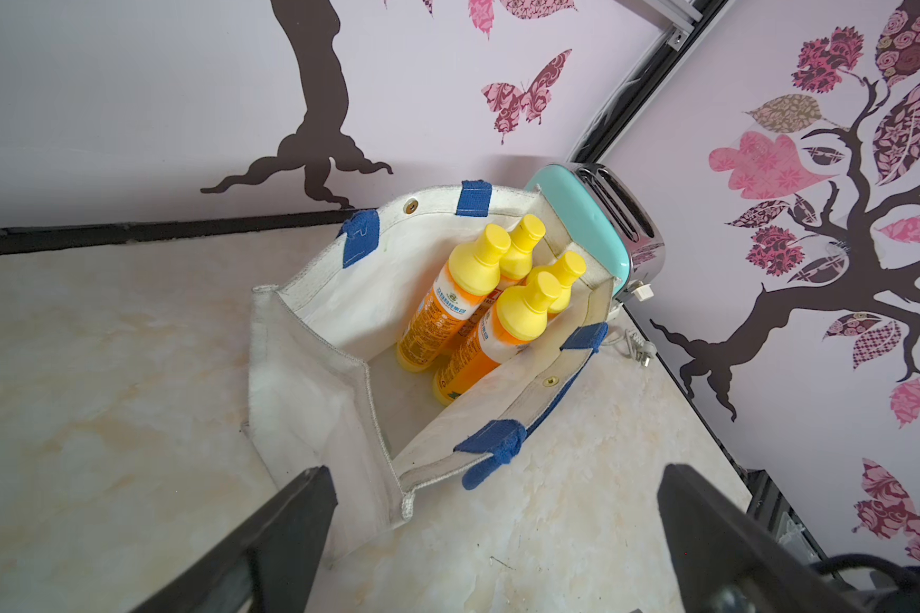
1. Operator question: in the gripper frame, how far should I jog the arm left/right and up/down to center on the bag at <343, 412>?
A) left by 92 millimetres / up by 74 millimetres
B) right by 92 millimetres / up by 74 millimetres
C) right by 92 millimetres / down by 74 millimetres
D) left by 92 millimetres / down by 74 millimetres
D
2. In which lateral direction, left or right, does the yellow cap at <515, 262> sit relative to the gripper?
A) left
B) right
B
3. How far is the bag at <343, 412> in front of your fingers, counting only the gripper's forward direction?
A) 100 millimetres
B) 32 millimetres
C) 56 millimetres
A
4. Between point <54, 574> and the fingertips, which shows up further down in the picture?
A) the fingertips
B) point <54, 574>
B
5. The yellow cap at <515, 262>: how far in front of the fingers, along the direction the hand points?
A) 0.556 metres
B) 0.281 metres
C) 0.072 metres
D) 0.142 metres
B
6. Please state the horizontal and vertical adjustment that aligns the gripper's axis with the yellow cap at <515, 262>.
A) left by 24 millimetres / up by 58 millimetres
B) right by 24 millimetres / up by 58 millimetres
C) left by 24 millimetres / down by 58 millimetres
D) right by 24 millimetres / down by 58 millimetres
D
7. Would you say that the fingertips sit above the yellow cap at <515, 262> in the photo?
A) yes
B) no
B
